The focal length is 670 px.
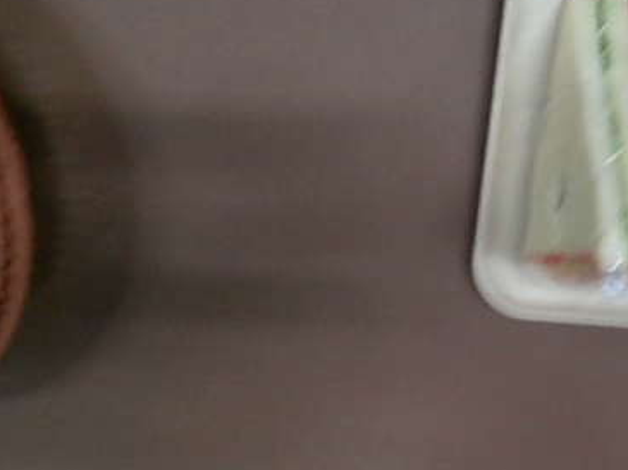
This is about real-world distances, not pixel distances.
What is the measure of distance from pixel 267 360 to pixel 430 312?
0.342ft

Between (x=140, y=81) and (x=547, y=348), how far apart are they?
272 mm

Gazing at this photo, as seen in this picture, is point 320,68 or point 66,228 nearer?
point 320,68

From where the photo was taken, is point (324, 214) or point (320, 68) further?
point (324, 214)

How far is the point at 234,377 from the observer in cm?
41.3

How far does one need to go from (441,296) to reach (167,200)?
165 mm

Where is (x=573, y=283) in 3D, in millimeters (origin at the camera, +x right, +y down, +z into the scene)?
(143, 27, 362)

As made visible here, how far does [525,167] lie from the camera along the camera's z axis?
0.347 metres

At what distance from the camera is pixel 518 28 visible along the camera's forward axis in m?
0.327

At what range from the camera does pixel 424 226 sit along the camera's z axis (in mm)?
367

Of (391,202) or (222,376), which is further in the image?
(222,376)

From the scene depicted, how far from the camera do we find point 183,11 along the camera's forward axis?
13.71 inches

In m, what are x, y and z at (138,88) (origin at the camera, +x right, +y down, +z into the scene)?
(-0.093, -0.078, 0.363)

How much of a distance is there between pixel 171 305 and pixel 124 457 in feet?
0.400

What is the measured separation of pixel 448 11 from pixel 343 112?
72 mm

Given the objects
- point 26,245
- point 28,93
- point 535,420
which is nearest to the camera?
point 26,245

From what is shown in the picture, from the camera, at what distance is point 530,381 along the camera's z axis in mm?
388

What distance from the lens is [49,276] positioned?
15.98 inches

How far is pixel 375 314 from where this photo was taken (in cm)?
38.8

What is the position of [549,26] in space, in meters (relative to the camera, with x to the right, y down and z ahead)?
(0.114, -0.101, 0.325)

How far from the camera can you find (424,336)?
1.274ft

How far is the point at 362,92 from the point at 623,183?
0.470ft

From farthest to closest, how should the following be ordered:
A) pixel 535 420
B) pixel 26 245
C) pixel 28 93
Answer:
pixel 535 420 → pixel 28 93 → pixel 26 245
